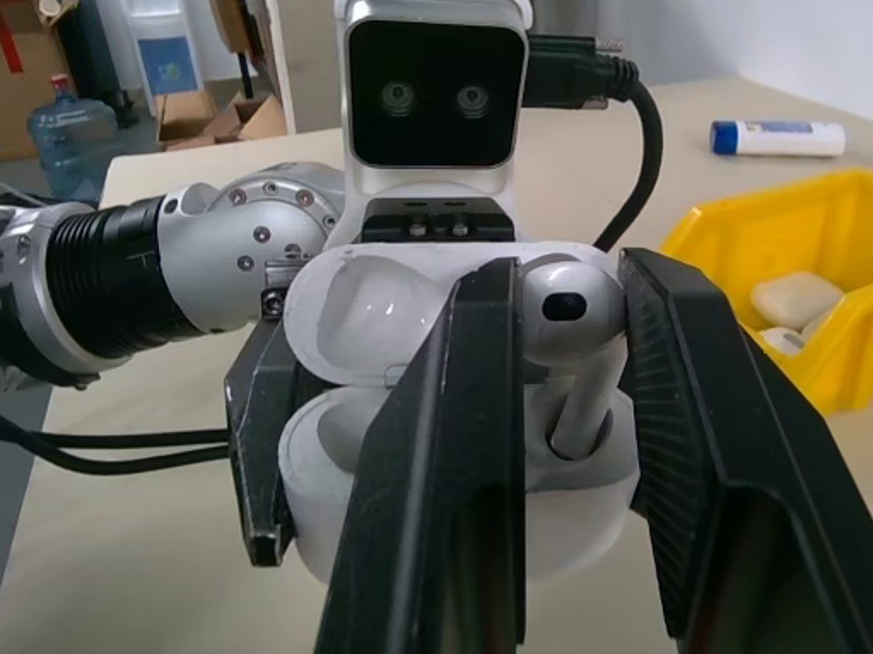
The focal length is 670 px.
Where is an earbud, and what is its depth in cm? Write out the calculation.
Location: (573, 303)
Opposite edges: (574, 260), (574, 364)
Span in pixels = 364 - 260 = 104 px
True span ≈ 1.4 cm
Distance from the camera = focal length × true span / span in pixels = 670 × 1.4 / 104 = 9.0 cm
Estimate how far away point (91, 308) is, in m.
0.224
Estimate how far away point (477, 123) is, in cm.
16.0
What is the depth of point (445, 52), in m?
0.146
